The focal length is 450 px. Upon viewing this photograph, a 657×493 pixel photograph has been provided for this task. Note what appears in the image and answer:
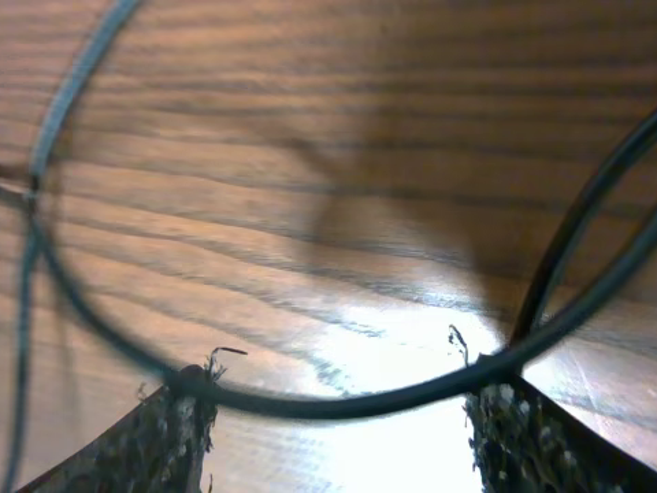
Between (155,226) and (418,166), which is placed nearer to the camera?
(418,166)

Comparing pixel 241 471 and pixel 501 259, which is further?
pixel 241 471

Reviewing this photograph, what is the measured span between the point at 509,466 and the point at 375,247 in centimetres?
6.2

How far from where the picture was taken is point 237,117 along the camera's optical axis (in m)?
0.129

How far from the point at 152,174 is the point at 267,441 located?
9.6 cm

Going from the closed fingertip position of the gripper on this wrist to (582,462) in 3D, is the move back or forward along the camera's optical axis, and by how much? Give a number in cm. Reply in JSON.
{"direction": "back", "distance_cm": 3.4}

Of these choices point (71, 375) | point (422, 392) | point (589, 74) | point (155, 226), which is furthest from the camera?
point (71, 375)

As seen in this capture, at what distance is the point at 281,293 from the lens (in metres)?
0.136

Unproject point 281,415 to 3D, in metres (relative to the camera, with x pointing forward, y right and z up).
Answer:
(0.145, -0.015, -0.055)

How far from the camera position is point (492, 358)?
11.6 centimetres

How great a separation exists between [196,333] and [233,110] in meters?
0.075

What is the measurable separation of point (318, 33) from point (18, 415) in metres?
0.208

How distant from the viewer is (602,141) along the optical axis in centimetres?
9.7

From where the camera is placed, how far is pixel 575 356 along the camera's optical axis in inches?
4.29

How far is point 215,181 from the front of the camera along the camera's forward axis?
0.446 ft

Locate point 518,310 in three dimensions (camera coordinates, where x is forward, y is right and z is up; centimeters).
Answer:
(11.2, 4.8, -1.6)

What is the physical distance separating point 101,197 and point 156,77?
0.047 metres

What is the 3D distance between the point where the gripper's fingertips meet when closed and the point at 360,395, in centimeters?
4.0

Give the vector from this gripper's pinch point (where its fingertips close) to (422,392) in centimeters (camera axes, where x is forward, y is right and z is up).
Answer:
(3.1, 2.6, -0.7)

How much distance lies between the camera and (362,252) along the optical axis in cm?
12.4

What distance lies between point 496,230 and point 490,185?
11 mm

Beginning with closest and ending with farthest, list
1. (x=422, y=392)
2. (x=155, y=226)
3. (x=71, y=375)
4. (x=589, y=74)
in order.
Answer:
(x=589, y=74)
(x=422, y=392)
(x=155, y=226)
(x=71, y=375)

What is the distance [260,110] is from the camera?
126mm

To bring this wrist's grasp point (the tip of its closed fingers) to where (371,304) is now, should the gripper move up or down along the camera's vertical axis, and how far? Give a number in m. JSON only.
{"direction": "up", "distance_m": 0.018}

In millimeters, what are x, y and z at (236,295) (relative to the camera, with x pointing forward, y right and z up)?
(142, -29, -15)

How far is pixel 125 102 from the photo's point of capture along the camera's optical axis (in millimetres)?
142
